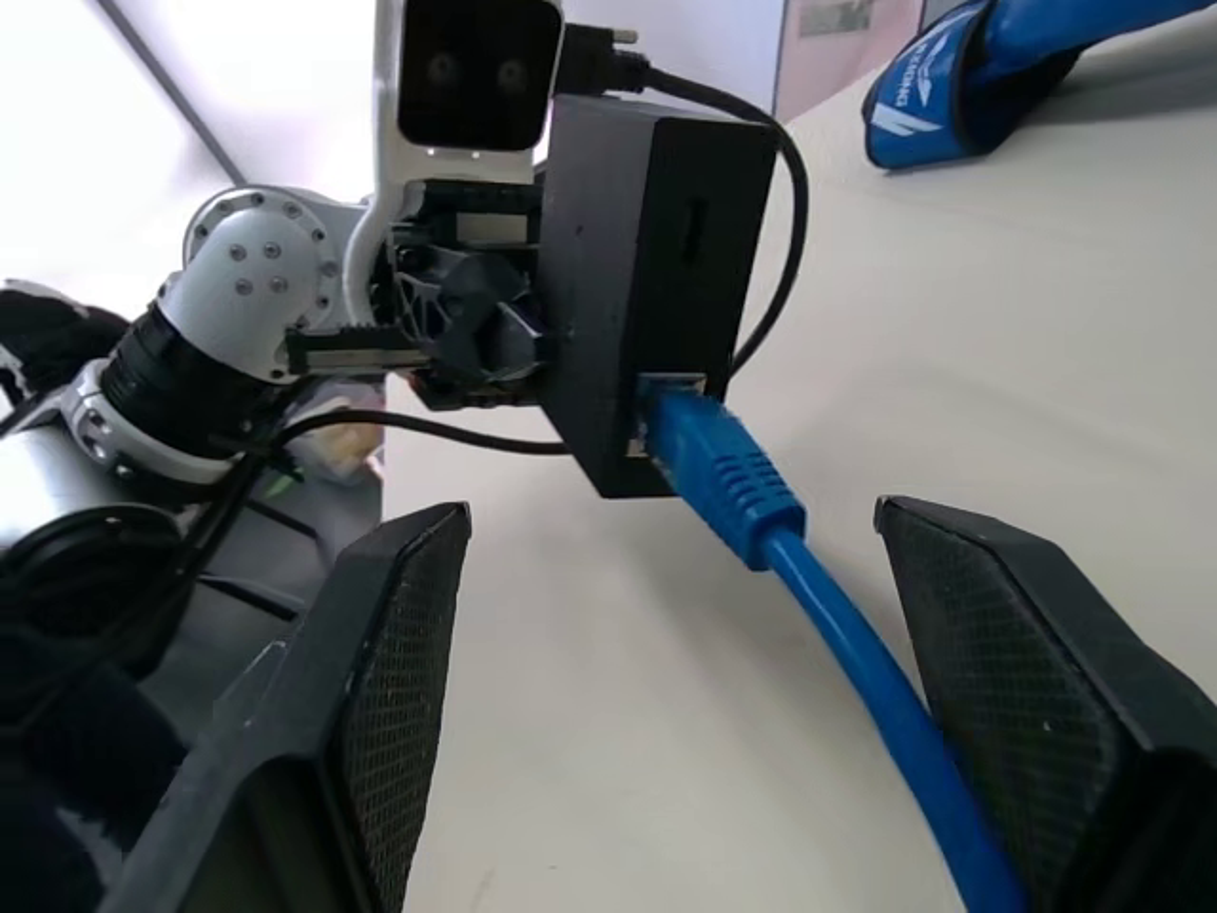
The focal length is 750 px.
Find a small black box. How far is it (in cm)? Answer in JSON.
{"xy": [656, 191], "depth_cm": 11.6}
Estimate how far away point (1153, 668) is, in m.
0.06
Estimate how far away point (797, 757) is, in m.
0.22
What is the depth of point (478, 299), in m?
0.16
